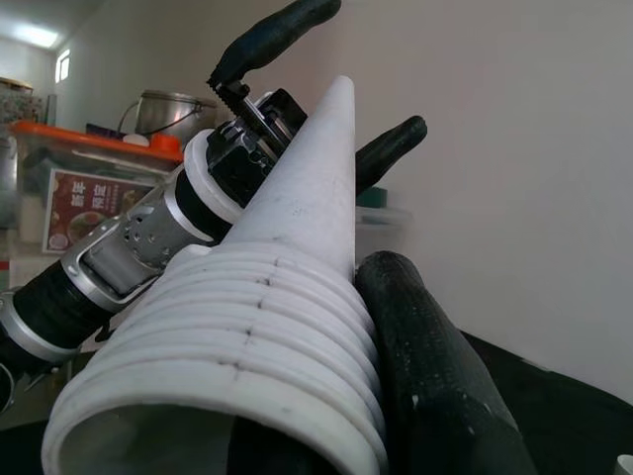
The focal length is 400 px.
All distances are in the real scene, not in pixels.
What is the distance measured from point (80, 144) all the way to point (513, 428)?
999 mm

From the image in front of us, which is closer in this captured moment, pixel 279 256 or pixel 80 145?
pixel 279 256

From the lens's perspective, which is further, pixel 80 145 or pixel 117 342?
pixel 80 145

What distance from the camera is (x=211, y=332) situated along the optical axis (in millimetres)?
70

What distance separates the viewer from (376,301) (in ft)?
0.247

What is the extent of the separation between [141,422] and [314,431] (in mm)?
37

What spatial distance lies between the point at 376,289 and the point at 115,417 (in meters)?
0.054

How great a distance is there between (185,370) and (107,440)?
0.025 meters

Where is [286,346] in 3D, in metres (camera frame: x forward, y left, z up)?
(0.069, 0.006, -0.019)

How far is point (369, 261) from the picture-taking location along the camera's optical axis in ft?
0.299

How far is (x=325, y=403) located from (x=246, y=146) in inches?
6.90

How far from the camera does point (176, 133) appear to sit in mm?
1036

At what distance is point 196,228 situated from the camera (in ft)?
0.809

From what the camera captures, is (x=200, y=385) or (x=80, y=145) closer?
(x=200, y=385)

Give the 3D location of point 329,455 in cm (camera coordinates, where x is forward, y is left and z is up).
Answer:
(6.1, -0.2, -3.3)

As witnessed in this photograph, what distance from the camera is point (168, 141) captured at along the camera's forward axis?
3.219 feet

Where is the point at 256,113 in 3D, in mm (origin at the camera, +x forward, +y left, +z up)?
(223, 34, 67)

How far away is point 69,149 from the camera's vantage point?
85.9cm

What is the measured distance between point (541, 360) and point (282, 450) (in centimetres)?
84.2

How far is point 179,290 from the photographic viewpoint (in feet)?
0.262

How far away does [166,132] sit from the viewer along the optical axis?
103.3 centimetres
